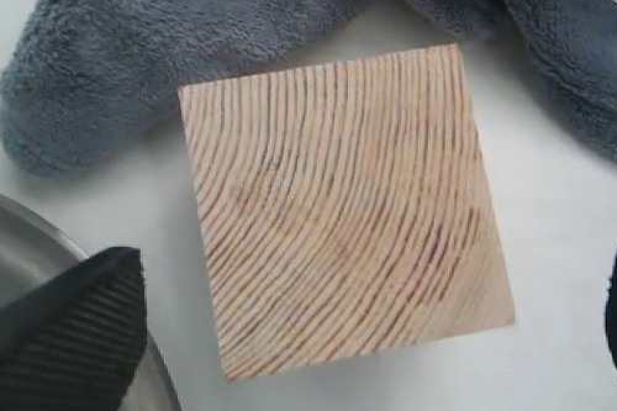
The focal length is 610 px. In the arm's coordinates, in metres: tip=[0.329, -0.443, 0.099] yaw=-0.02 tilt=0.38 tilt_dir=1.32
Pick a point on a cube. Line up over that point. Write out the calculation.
Cube: pixel (344, 209)
Where the gripper would land: (365, 274)
Gap right in the picture ≈ -0.005 m
Gap up in the picture ≈ 0.017 m
Picture right, in the arm's axes = (cos(yaw), sin(yaw)) = (cos(-0.02), sin(-0.02)) = (1.000, -0.020)
Picture up, in the arm's axes = (-sin(yaw), cos(yaw)) = (0.020, 1.000)
Move = gap right × picture right + gap up × picture up = -0.005 × (1.000, -0.020) + 0.017 × (0.020, 1.000) = (-0.005, 0.017) m
Target = tip + move = (0.329, -0.443) + (-0.005, 0.017) = (0.324, -0.426) m
Length of the move = √((-0.005)² + 0.017²) = 0.018 m
Lined up to begin with (within 0.02 m)? 0.018 < 0.02, so yes
